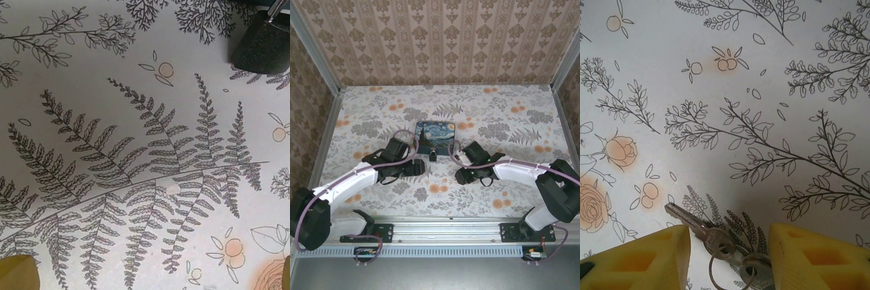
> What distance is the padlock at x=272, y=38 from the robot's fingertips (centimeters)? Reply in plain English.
It's 10.9 centimetres.
